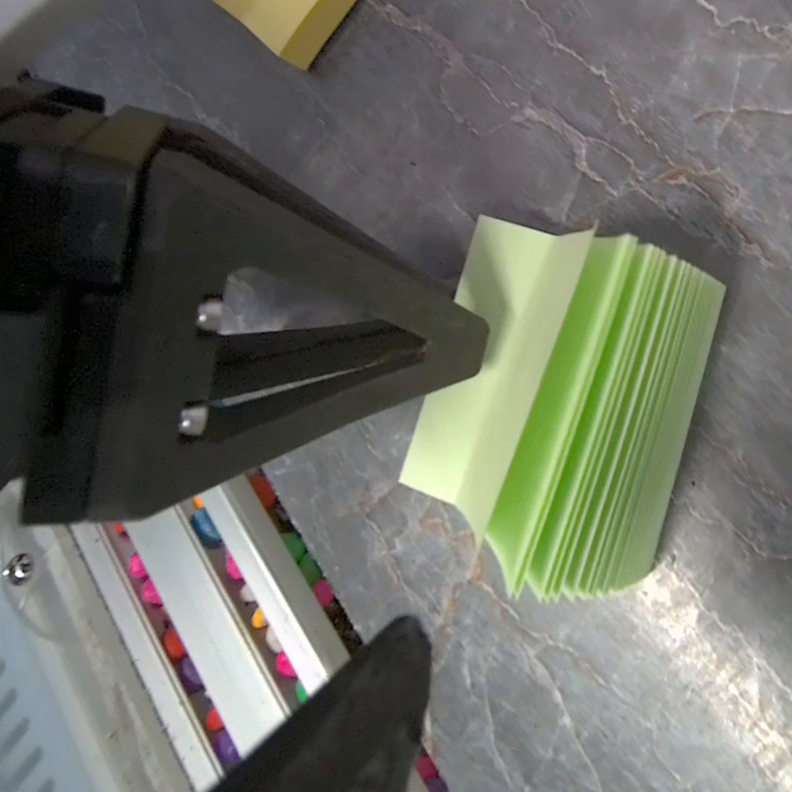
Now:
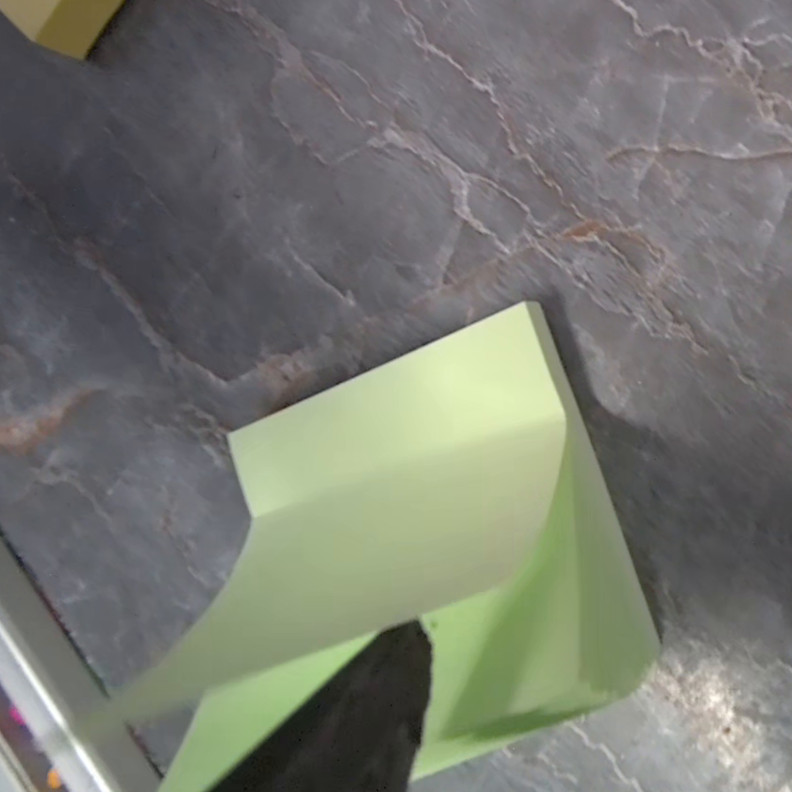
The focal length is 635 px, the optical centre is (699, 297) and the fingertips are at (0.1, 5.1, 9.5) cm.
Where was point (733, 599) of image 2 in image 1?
out of view
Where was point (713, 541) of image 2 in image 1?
[778, 416]
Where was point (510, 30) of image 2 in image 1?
[619, 29]
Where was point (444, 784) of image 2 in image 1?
[560, 614]
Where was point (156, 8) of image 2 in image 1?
[359, 31]
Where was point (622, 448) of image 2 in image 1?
[705, 343]
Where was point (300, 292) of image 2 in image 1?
[457, 232]
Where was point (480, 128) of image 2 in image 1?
[596, 103]
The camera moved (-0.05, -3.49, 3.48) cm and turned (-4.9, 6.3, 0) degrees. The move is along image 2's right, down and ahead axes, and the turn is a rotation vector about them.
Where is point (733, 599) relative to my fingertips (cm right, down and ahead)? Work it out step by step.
In image 1: out of view, so can't triangulate
Depth ~ 13.7 cm
Right of the camera ~ 0.7 cm
Down from the camera ~ 6.1 cm
From the fingertips = (right, down, depth) - fingertips = (0.7, 6.1, 13.7) - (0.1, 5.1, 9.5) = (0.6, 1.0, 4.2) cm
Would the fingertips close on that exact spot? no
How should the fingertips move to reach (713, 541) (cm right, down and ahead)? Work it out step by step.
In image 1: (778, 416)
Lens distortion: small
With the camera's turn undone = (778, 416) rotated by (4.9, -6.3, 0) degrees = (707, 360)
Parallax in y = 360 - 541 = -181 px
Pixels from centre = 360 - 297 = 63 px
Depth = (focal length * move down - pixels from centre * move ahead) / parallax = (635 * (-3.49) - 63 * 3.48) / (-181) = (-2216.15 - 219.24) / (-181) = -2435.39 / (-181) = 13.5 cm
Right of the camera ~ 0.3 cm
Down from the camera ~ 4.8 cm
From the fingertips = (right, down, depth) - fingertips = (0.3, 4.8, 13.5) - (0.1, 5.1, 9.5) = (0.2, -0.3, 4.0) cm
Would the fingertips close on that exact spot? no
